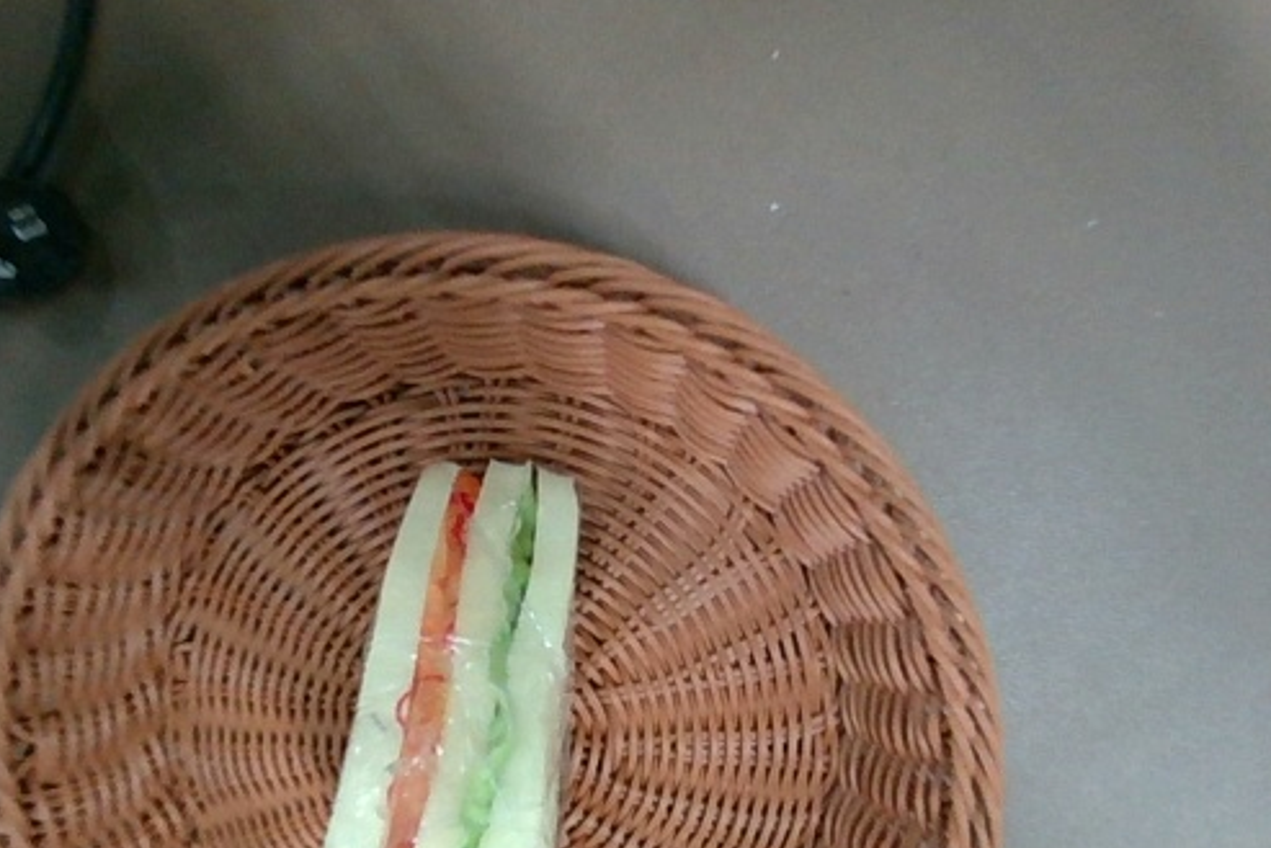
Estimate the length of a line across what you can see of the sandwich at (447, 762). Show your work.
Real size ≈ 5.3 cm
Edge pixels: (348, 739), (559, 789)
Size in the image = √((559 - 348)² + (789 - 739)²) = 217 px
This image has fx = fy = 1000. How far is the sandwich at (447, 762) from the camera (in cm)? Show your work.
Depth = focal length · real size / size in the image = 1000 · 5.3 / 217 = 24.4 cm
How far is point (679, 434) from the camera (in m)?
0.294
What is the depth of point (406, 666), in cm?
25.0
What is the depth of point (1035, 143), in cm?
28.7
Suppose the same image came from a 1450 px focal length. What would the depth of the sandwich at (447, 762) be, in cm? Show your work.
Depth = focal length · real size / size in the image = 1450 · 5.3 / 217 = 35.4 cm
